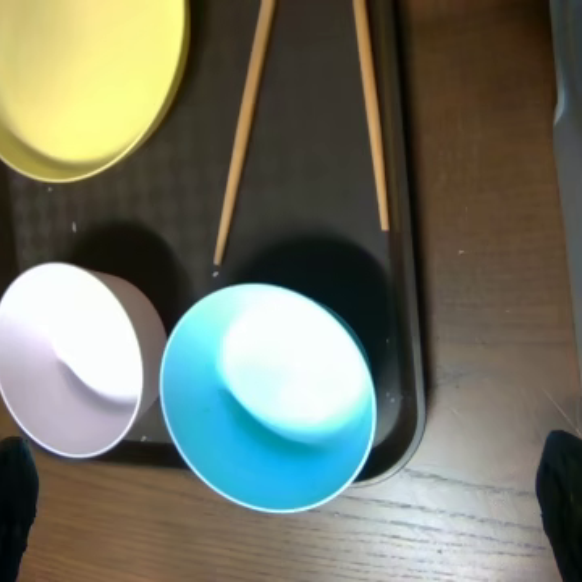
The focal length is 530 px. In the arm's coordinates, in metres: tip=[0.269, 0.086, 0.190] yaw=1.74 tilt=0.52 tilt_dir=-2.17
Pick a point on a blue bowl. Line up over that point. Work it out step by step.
Blue bowl: pixel (265, 379)
Where the gripper would land: (419, 330)
Gap right in the picture ≈ -0.088 m
Gap up in the picture ≈ -0.036 m
Picture right, in the arm's axes = (cos(yaw), sin(yaw)) = (cos(1.74), sin(1.74)) = (-0.168, 0.986)
Picture up, in the arm's axes = (-sin(yaw), cos(yaw)) = (-0.986, -0.168)
Move = gap right * picture right + gap up * picture up = -0.088 * (-0.168, 0.986) + (-0.036) * (-0.986, -0.168) = (0.050, -0.081) m
Target = tip + move = (0.269, 0.086) + (0.050, -0.081) = (0.319, 0.005) m
Distance to move = sqrt(0.050^2 + (-0.081)^2) = 0.095 m
Lined up before moving (within 0.02 m)? 0.095 >= 0.02, so no
